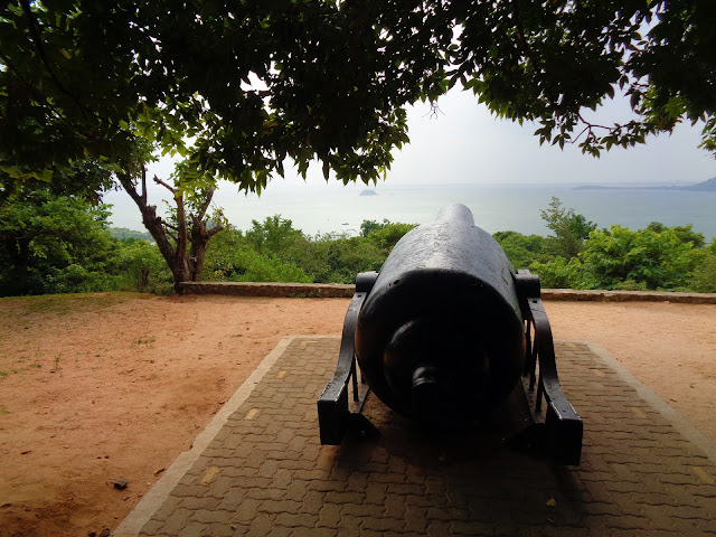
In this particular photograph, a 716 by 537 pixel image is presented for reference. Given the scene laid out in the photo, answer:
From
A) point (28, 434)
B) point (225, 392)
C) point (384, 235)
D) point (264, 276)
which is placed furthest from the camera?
point (384, 235)

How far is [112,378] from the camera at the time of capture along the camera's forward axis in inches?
195

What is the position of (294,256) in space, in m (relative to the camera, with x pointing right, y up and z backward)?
(-2.33, 0.43, -15.92)

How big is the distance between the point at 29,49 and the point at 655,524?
4.23 metres

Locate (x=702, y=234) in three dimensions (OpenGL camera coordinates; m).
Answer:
(12.71, 1.26, -15.99)

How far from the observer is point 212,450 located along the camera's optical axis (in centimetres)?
329

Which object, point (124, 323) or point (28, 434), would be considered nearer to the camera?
point (28, 434)

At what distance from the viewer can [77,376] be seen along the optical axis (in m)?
5.02

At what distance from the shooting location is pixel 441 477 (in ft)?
9.48

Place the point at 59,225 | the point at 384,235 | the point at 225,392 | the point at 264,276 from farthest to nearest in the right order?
the point at 384,235
the point at 264,276
the point at 59,225
the point at 225,392

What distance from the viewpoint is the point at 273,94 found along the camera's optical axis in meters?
2.53

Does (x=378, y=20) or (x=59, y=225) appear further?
(x=59, y=225)

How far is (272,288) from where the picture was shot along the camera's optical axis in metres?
9.16

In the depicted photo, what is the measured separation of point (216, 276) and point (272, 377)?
28.2 ft

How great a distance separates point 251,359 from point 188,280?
5.35 m

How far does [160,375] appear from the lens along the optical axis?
16.6 ft

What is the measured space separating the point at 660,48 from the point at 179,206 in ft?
29.8

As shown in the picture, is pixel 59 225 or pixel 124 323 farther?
pixel 59 225

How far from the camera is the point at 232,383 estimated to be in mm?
4770

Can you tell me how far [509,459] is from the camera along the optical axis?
3055 millimetres

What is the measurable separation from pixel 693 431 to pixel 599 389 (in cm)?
87

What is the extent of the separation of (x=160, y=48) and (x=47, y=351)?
5.14m

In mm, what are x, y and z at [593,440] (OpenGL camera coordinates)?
(1817, -1325, -3340)
